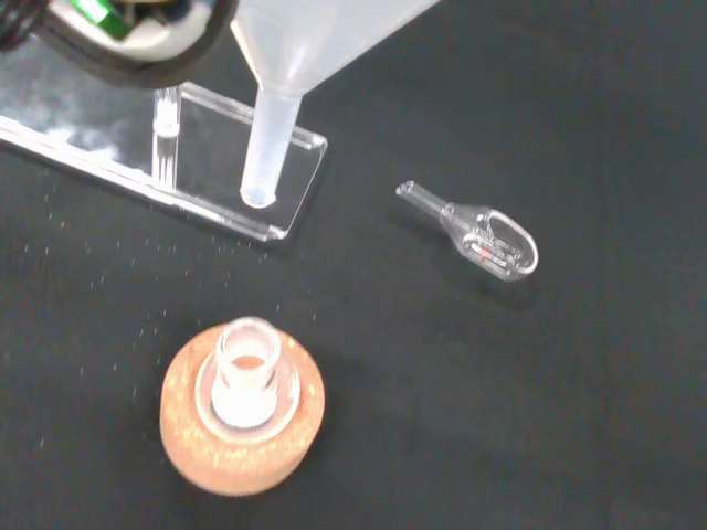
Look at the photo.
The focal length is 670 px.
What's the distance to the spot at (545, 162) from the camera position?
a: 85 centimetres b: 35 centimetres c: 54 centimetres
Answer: c
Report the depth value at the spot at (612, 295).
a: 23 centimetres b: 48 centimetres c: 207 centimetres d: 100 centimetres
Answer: b
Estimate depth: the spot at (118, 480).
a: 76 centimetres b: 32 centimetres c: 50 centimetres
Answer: b
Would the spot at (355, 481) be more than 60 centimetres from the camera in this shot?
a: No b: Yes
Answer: a
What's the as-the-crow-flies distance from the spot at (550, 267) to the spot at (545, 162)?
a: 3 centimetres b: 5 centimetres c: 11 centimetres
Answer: c
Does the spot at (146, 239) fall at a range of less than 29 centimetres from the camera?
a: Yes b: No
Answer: b
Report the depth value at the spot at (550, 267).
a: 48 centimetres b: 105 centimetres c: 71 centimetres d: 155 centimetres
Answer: a
